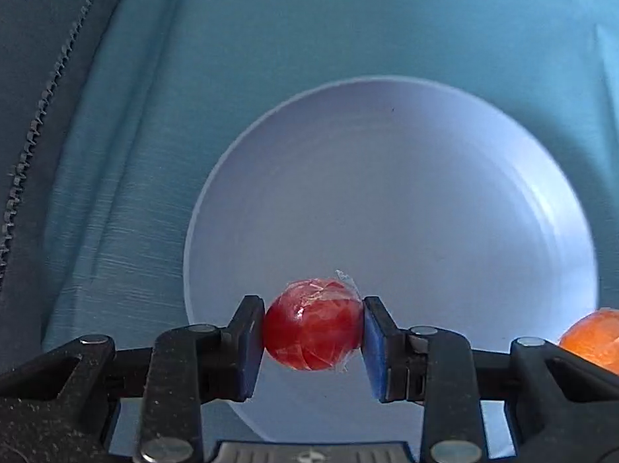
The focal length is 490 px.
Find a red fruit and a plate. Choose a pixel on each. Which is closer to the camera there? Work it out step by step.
Red fruit: pixel (312, 324), depth ≈ 13.2 cm
Plate: pixel (411, 187), depth ≈ 24.4 cm
Depths: 13.2 < 24.4
Closer to the camera: red fruit
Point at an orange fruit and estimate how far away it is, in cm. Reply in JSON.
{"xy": [613, 339], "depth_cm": 14.8}
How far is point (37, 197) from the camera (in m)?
0.22
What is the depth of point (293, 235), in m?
0.23
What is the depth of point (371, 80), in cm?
24.7
